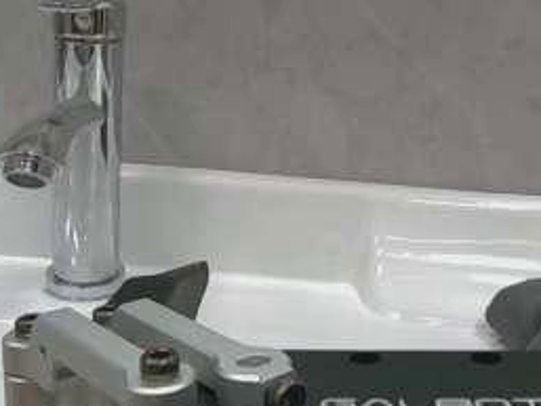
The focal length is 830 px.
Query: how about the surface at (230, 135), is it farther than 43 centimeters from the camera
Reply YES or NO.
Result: YES.
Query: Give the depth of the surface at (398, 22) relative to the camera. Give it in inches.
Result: It's 22.0 inches away.
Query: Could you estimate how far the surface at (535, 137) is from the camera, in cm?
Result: 57.3 centimeters, roughly.
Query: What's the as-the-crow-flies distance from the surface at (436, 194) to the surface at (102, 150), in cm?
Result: 23.0 centimeters or so.
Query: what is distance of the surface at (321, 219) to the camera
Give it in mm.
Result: 575 millimeters.
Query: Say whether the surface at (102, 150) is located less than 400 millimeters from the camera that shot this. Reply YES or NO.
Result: NO.
